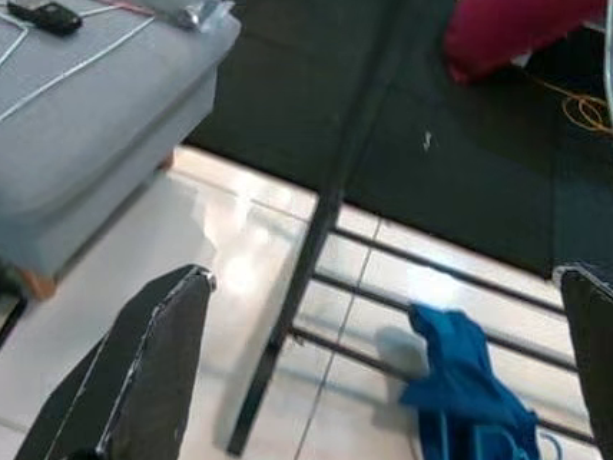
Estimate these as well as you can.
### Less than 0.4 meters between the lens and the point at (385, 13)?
No

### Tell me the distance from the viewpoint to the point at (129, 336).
About 8.3 centimeters

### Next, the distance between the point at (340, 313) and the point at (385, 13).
About 49.0 centimeters

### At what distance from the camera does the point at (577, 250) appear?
About 117.0 centimeters

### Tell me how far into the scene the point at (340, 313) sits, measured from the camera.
About 97.9 centimeters

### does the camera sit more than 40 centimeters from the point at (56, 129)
Yes

